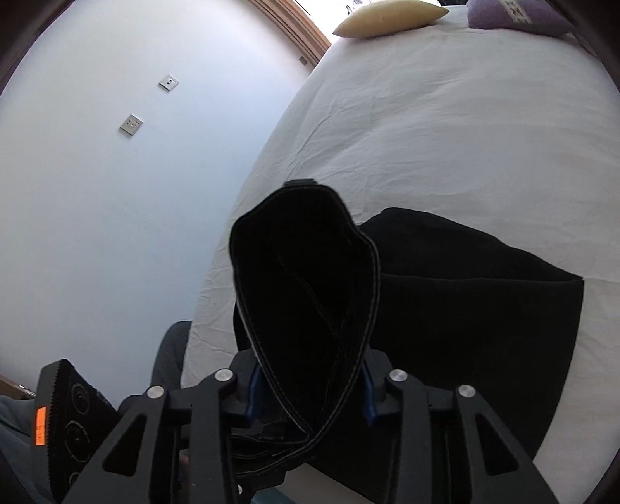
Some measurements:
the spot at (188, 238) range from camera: 117.2 cm
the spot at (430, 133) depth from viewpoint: 25.0 cm
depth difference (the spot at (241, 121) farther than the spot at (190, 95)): 33.5 cm
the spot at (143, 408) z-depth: 5.4 cm
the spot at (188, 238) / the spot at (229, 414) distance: 128.3 cm
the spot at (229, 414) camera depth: 6.5 cm
